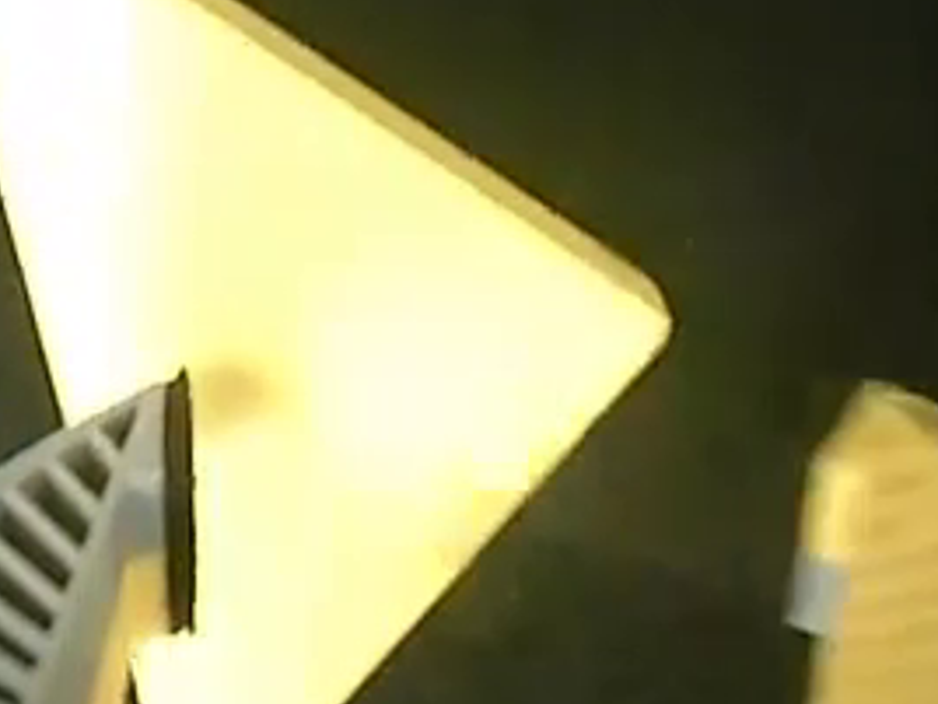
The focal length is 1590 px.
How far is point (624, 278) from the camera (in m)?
0.12
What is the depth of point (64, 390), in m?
0.13
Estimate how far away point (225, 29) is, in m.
0.11
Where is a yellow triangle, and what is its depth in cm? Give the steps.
Location: (393, 330)
Edge pixels: (43, 339), (533, 206)
Size in pixels = sqrt((533 - 43)^2 + (339 - 206)^2) = 508 px
True size ≈ 4.0 cm
Distance = focal length * true size / size in pixels = 1590 * 4.0 / 508 = 12.5 cm
